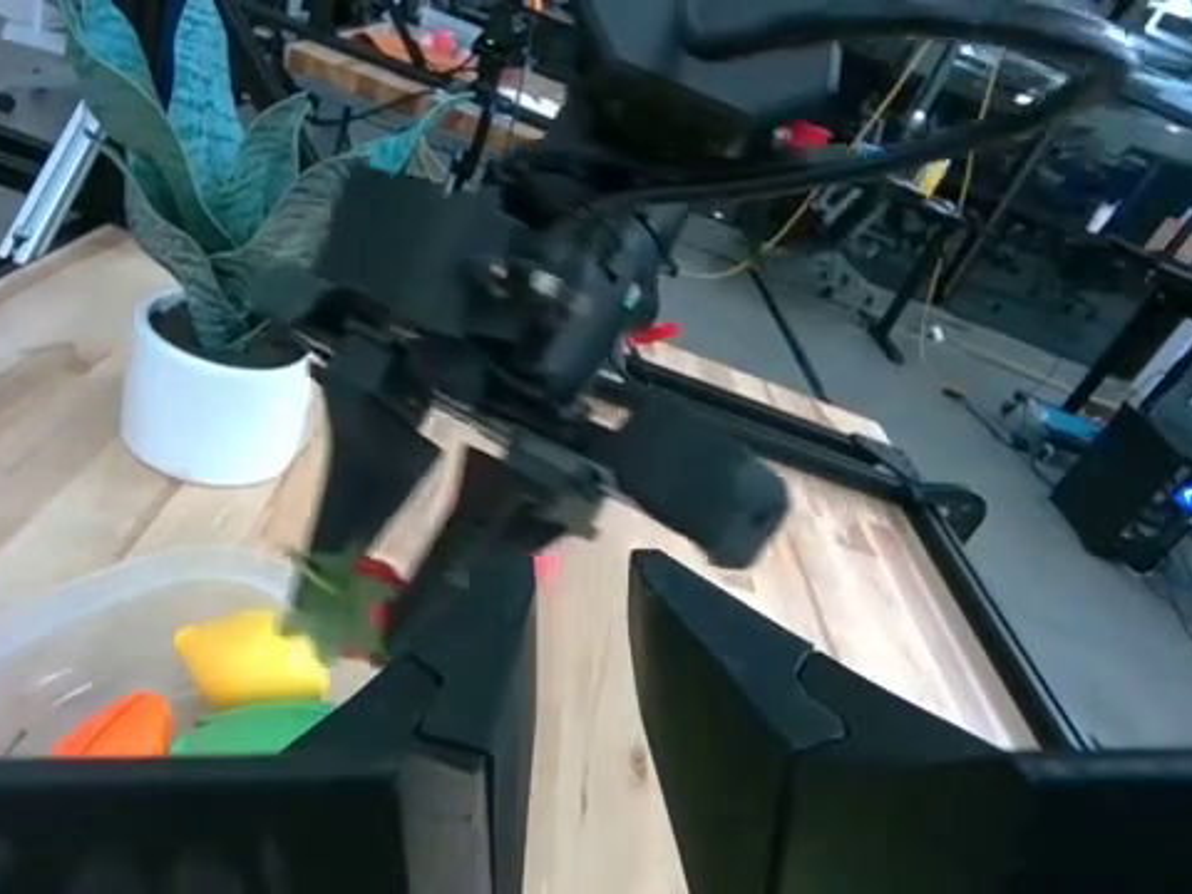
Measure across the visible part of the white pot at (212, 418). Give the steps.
Physical span ≈ 10.1 cm
Edge pixels: (128, 360), (300, 449)
Apparent span = √((300 − 128)² + (449 − 360)²) = 194 px
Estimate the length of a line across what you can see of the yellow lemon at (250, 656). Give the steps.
Physical span ≈ 3.4 cm
Edge pixels: (246, 611), (255, 700)
Apparent span = √((255 − 246)² + (700 − 611)²) = 89 px
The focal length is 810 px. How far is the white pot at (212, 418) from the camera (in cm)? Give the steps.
Depth = focal length × physical span / apparent span = 810 × 10.1 / 194 = 42.2 cm
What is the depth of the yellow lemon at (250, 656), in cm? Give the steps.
Depth = focal length × physical span / apparent span = 810 × 3.4 / 89 = 30.9 cm
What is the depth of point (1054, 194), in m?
4.26
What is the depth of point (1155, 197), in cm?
392.3
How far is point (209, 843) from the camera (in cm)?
3.6
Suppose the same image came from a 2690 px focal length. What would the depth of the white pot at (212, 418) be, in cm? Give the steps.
Depth = focal length × physical span / apparent span = 2690 × 10.1 / 194 = 140.0 cm
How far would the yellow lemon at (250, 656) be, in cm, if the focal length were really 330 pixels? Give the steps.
Depth = focal length × physical span / apparent span = 330 × 3.4 / 89 = 12.6 cm
